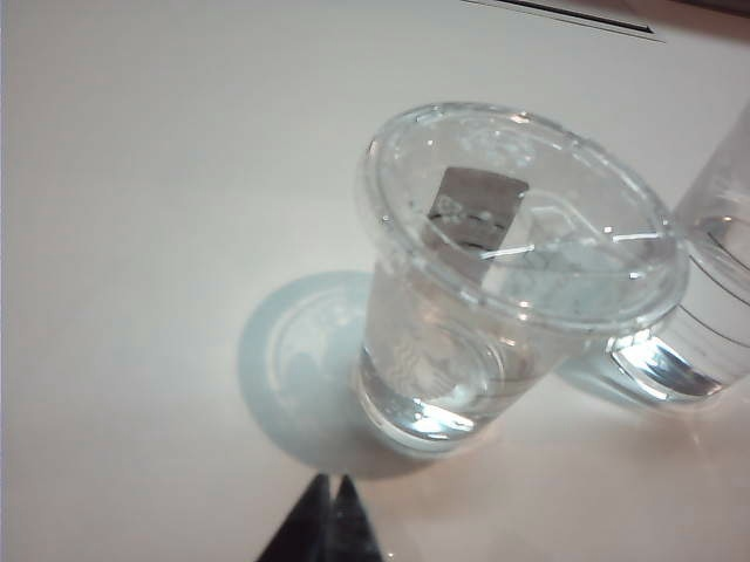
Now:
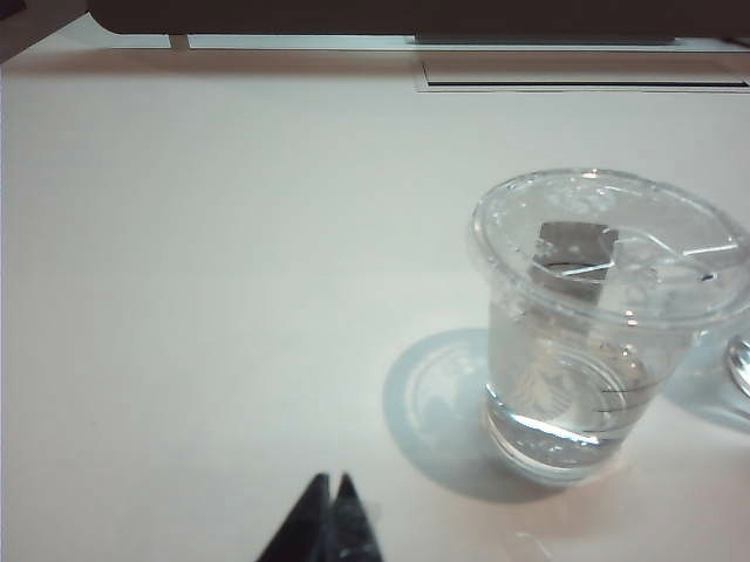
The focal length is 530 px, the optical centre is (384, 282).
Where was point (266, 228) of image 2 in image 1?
[105, 117]
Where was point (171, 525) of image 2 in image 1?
out of view
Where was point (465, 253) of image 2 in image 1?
[353, 180]
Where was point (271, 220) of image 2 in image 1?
[112, 107]
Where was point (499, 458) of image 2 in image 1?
[366, 426]
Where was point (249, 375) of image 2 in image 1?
[63, 313]
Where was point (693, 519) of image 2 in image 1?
[555, 495]
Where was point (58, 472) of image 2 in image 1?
out of view
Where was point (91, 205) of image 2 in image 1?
out of view
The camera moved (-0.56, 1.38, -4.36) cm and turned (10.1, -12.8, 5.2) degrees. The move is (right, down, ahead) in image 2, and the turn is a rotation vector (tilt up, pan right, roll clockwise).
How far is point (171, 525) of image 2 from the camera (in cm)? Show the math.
Same point in image 1: out of view, so can't triangulate
Depth by eye ≈ 21.7 cm
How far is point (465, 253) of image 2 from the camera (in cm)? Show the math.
Same point in image 1: (353, 180)
Lens distortion: small
With the camera's turn undone = (353, 180) rotated by (-10.1, 12.8, -5.2) degrees = (467, 272)
Disparity in y = 272 - 253 = 19 px
Pixels from centre = 272 - 282 = -10 px
Depth = (focal length × move down - pixels from centre × move ahead) / disparity = (530 × 1.38 - (-10) × (-4.36)) / 19 = (731.4 - 43.6) / 19 = 687.8 / 19 = 36.2 cm
